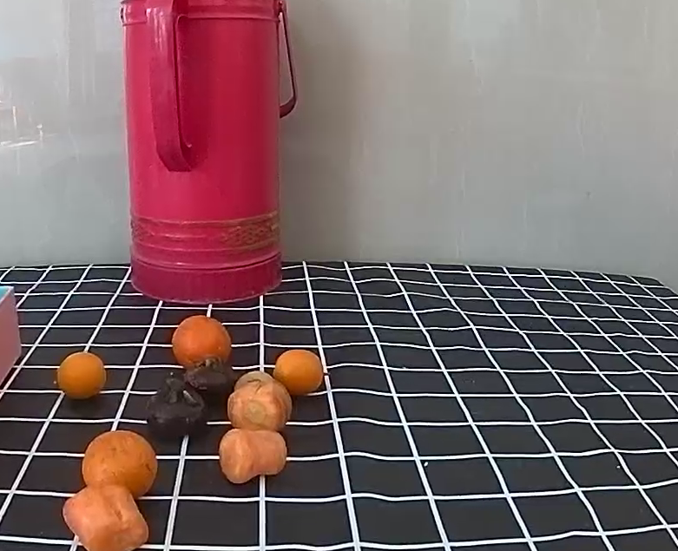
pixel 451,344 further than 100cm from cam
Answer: no
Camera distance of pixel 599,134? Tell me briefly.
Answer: Roughly 73.5cm from the viewpoint.
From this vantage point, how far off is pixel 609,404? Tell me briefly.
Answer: 44.9cm, roughly.
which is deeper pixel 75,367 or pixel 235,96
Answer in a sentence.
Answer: It's pixel 235,96.
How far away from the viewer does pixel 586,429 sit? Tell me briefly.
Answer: Looks like 41.6cm.
